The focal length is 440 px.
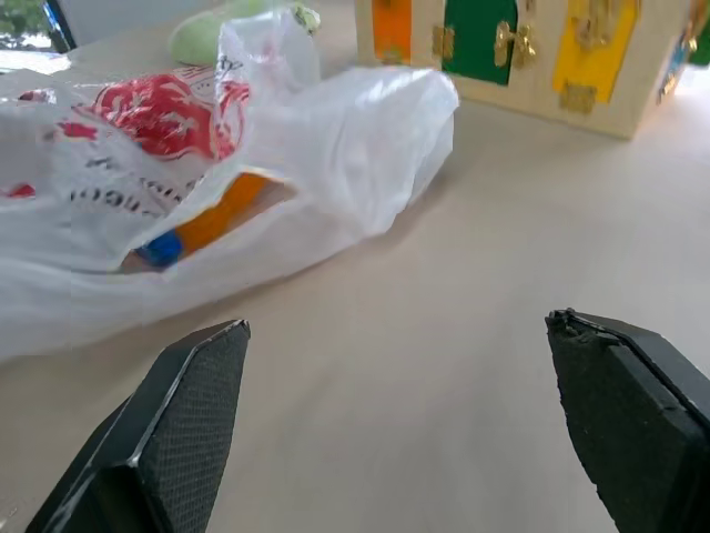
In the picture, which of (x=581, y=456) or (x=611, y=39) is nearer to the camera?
(x=581, y=456)

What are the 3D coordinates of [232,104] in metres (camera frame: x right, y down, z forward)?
(-0.056, -0.078, 0.210)

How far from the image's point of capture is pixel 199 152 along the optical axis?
0.232 metres

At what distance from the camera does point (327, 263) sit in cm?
20.3

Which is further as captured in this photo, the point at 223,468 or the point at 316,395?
the point at 316,395

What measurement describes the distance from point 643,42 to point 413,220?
0.574ft

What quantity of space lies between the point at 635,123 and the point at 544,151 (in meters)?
0.062

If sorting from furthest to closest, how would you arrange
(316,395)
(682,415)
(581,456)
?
(316,395)
(581,456)
(682,415)

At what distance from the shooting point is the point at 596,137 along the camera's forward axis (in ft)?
0.916

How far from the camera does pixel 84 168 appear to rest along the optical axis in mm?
199

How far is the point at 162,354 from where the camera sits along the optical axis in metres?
0.075

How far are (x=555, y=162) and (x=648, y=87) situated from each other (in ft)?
0.237

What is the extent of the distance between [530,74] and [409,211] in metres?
0.153

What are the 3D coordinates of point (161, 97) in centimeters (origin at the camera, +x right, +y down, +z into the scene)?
(-11.1, -10.0, 25.7)

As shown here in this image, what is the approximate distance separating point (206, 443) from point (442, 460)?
0.264ft

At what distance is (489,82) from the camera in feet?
1.041

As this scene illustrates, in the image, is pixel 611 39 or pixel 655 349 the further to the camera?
pixel 611 39

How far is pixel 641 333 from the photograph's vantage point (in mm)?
76

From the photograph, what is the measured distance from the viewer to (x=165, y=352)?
0.248 feet

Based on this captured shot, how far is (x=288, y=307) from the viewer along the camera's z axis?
187mm

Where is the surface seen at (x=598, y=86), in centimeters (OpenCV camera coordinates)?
(15.7, -11.4, 27.3)

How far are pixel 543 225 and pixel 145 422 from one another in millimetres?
205

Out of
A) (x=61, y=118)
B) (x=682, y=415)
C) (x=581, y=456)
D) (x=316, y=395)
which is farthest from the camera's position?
(x=61, y=118)
